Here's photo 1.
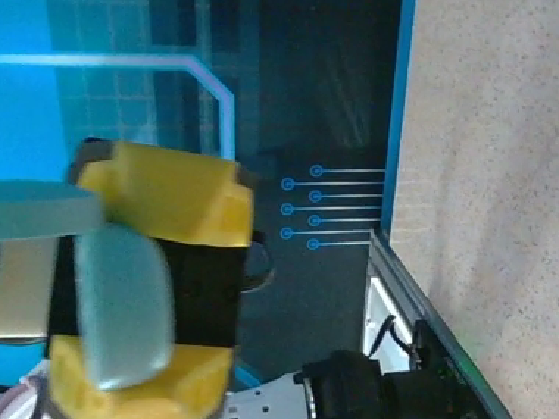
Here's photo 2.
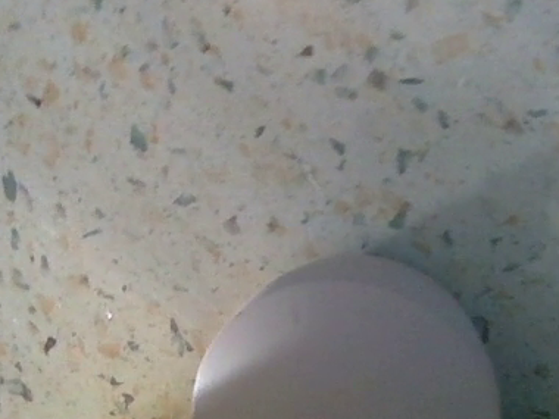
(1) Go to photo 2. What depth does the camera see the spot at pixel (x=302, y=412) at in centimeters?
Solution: It's 7.4 centimetres away.
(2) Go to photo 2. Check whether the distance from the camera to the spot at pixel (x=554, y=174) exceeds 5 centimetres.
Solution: Yes
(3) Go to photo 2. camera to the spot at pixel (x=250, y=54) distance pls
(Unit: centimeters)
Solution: Approximately 9.2 centimetres.
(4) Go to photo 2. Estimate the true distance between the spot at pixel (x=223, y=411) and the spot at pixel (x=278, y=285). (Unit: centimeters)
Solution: Best guess: 1.8 centimetres.
